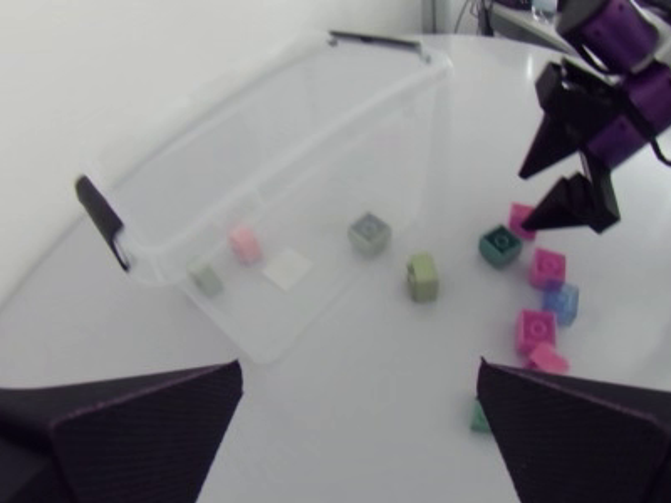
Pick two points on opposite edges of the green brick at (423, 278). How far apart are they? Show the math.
Real span: about 4.1 cm
Opposite edges: (423, 254), (423, 300)
Apparent span = 300 - 254 = 46 px
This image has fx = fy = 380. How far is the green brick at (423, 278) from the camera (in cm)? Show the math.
Depth = focal length * real span / apparent span = 380 * 4.1 / 46 = 33.9 cm
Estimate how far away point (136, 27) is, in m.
0.437
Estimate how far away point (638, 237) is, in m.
0.357
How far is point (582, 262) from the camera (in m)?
0.345
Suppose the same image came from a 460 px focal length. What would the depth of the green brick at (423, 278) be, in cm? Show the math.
Depth = focal length * real span / apparent span = 460 * 4.1 / 46 = 41.0 cm
